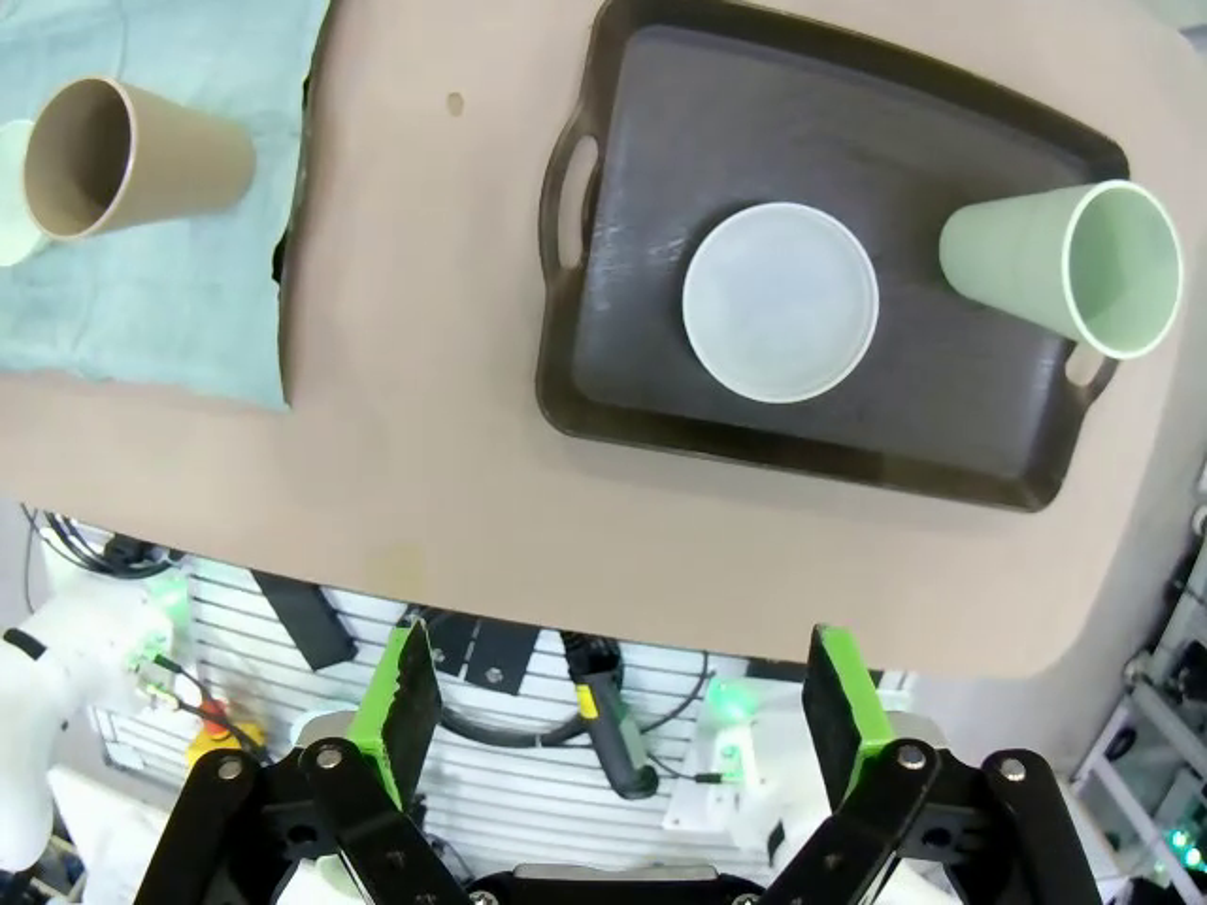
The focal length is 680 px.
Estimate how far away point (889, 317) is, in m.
0.425
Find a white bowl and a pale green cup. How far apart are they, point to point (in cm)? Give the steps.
White bowl: pixel (783, 304), depth ~ 38.4 cm
Pale green cup: pixel (1057, 255), depth ~ 26.1 cm
Difference in the image plane ~ 10.7 cm
Depth difference = 38.4 - 26.1 = 12.3 cm
Total distance = sqrt(difference in the image plane**2 + depth difference**2) = sqrt(10.7**2 + 12.3**2) = 16.3 cm
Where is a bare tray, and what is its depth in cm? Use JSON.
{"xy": [642, 404], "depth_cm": 44.7}
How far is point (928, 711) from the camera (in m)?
1.633
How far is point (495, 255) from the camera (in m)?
0.420
